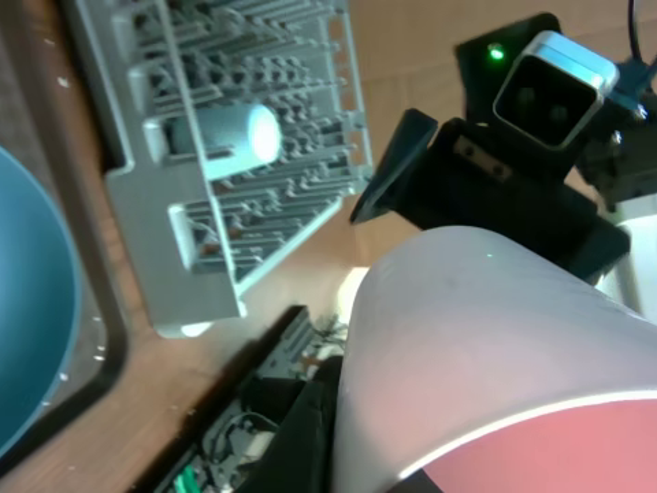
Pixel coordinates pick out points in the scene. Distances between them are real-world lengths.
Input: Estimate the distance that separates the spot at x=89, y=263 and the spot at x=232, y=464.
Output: ~26.9 centimetres
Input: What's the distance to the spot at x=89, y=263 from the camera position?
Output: ~35.9 centimetres
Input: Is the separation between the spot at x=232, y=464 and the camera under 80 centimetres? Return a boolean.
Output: true
